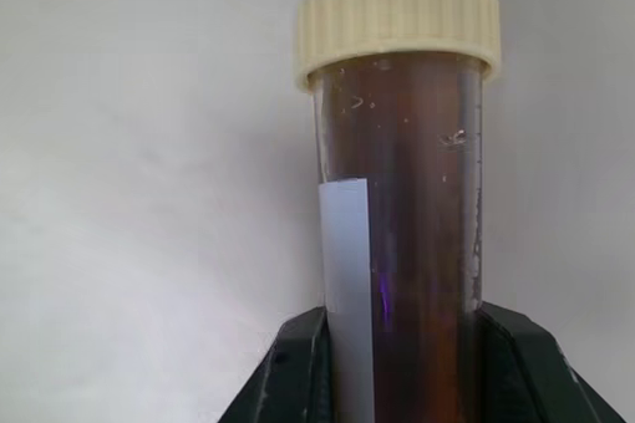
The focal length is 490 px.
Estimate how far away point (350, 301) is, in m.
0.077
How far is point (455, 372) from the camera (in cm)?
7.8
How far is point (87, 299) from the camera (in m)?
0.115
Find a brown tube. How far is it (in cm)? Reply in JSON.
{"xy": [397, 113], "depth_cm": 7.0}
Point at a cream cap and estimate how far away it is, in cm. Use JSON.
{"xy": [361, 14], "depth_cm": 6.8}
